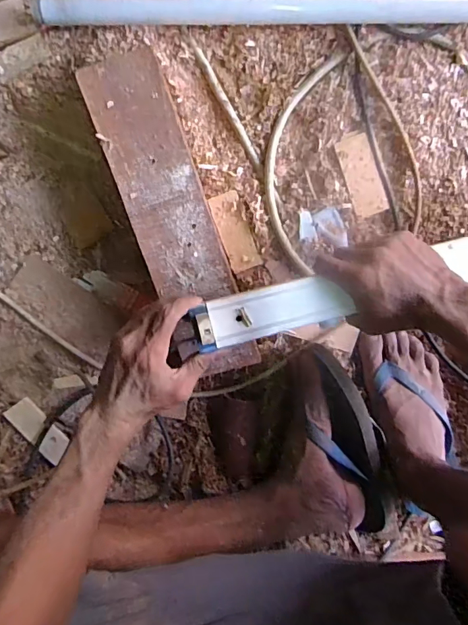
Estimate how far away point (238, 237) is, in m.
0.540
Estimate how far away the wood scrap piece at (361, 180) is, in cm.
54.1
